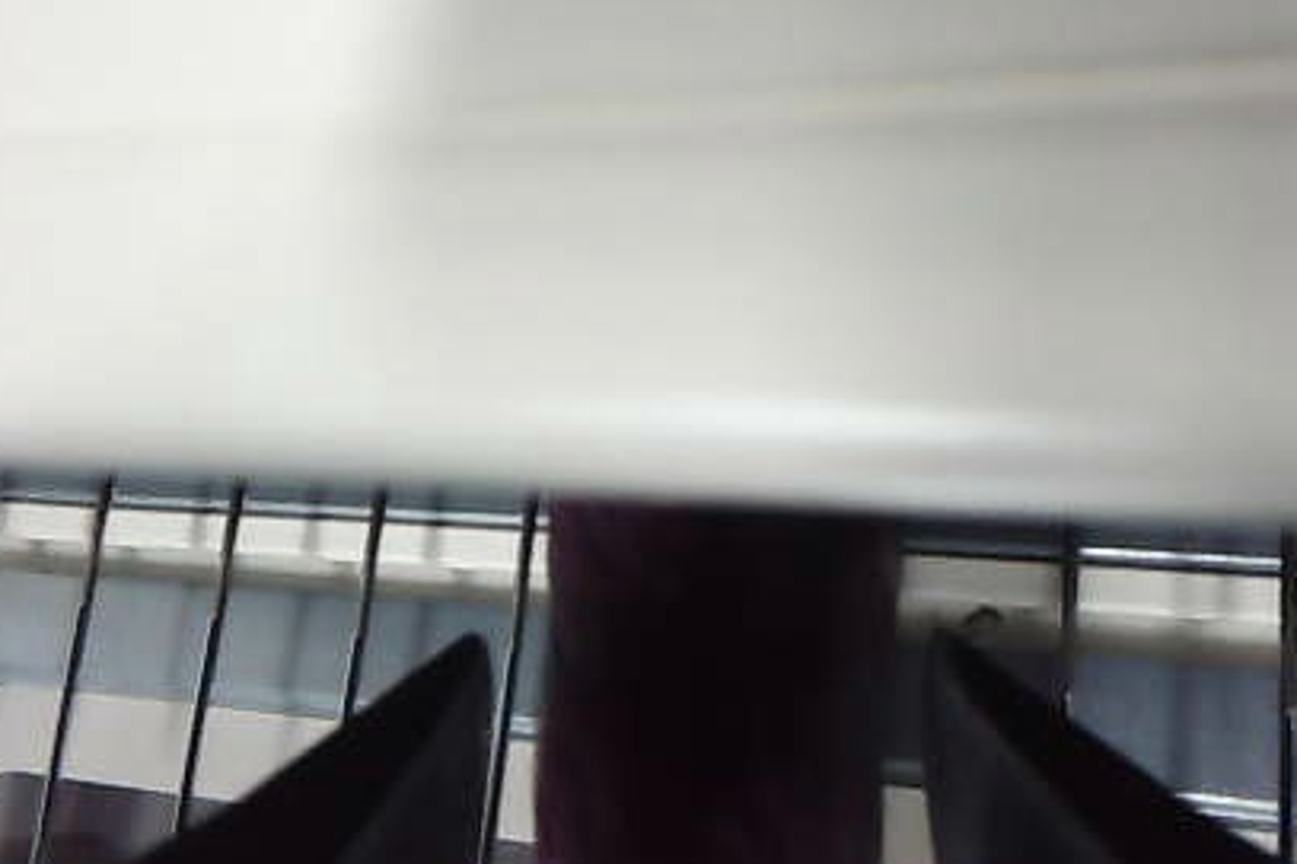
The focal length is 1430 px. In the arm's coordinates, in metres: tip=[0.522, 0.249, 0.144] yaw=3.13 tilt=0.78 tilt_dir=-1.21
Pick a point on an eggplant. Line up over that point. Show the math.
Eggplant: at (709, 846)
Spot straight below the gripper: (715, 670)
Error right in the image ≈ -0.001 m
Error up in the image ≈ -0.016 m
Image right, in the arm's axes = (cos(yaw), sin(yaw)) = (cos(3.13), sin(3.13)) = (-1.000, 0.012)
Image up, in the arm's axes = (-sin(yaw), cos(yaw)) = (-0.012, -1.000)
Move = error right × image right + error up × image up = -0.001 × (-1.000, 0.012) + (-0.016) × (-0.012, -1.000) = (0.001, 0.016) m
New position = tip + move = (0.522, 0.249) + (0.001, 0.016) = (0.523, 0.265) m
Distance to move = √(0.001² + 0.016²) = 0.016 m
Lined up already (within 0.02 m)? 0.016 < 0.02, so yes
